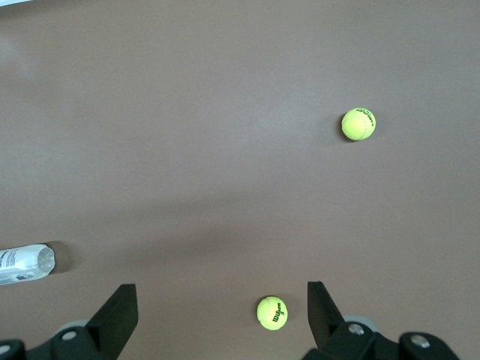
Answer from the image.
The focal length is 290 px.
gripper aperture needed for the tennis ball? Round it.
The tennis ball is approximately 7 cm in width.
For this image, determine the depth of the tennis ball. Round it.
The tennis ball lies at roughly 63 cm from the camera.
